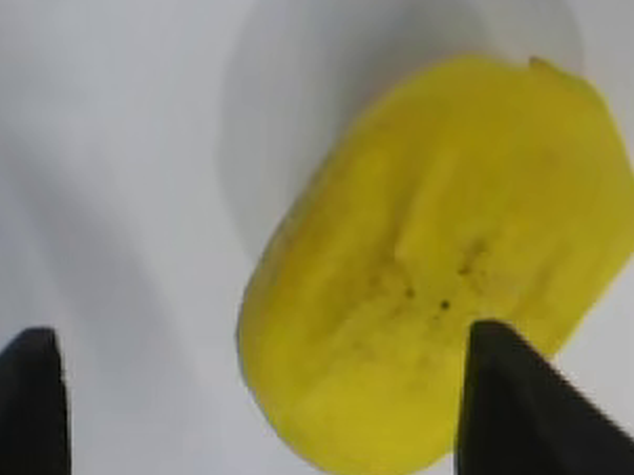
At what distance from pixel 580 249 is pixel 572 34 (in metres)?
0.039

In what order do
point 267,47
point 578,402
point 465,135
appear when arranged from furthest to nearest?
point 267,47
point 465,135
point 578,402

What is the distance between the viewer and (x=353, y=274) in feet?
0.482

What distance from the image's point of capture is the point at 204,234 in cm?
19.0

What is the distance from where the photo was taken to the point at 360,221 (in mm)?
146

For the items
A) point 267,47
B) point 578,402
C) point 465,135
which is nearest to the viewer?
point 578,402

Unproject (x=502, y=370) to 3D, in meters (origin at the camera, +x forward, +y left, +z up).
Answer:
(0.106, -0.019, -0.013)

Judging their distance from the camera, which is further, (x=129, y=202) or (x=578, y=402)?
(x=129, y=202)

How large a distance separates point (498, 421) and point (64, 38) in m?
0.116

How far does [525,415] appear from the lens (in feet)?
0.319

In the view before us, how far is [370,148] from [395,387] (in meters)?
0.035

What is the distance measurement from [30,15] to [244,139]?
0.045 metres

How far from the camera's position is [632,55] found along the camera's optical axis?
16.4cm

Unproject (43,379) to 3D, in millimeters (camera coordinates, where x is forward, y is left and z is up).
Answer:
(105, 28, -14)

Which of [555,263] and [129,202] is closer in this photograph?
[555,263]

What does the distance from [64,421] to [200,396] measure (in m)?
0.087

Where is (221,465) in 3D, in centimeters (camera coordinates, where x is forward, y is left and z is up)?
(20.7, 1.9, -4.5)

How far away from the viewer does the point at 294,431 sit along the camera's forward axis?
0.523ft

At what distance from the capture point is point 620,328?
0.589ft

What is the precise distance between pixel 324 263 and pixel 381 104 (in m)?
0.026

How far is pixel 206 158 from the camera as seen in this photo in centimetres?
18.5

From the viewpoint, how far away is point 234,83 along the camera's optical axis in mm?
179
